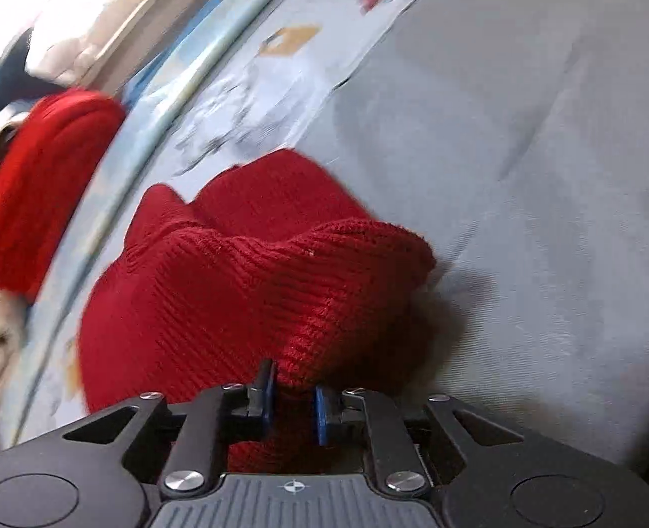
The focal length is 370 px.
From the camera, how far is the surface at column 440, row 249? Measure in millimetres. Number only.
229

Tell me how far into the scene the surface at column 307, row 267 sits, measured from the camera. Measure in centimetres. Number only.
14.7

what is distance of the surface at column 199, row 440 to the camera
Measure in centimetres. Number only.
6.7

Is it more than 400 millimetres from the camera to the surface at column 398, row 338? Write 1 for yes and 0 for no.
0

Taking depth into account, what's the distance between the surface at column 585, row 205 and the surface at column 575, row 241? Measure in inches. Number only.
1.0

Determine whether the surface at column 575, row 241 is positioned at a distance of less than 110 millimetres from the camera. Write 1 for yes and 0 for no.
0

